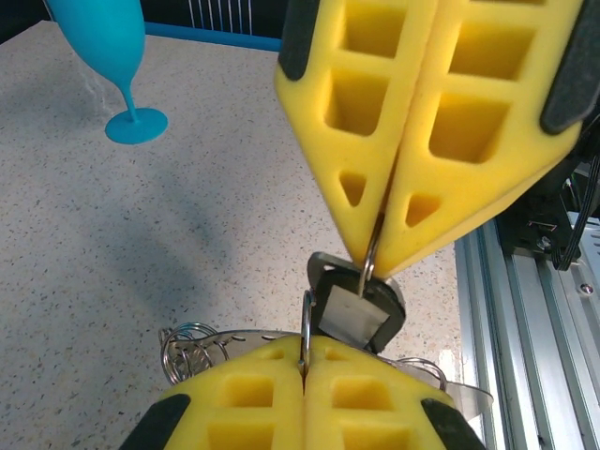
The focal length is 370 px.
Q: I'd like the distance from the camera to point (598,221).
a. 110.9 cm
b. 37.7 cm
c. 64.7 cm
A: b. 37.7 cm
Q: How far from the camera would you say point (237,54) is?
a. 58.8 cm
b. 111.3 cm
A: a. 58.8 cm
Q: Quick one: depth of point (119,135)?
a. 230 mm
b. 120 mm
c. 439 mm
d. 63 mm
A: c. 439 mm
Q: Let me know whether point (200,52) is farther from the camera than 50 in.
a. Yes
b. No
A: b. No
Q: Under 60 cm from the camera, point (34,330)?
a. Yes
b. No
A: a. Yes
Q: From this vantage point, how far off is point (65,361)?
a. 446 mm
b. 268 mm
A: b. 268 mm
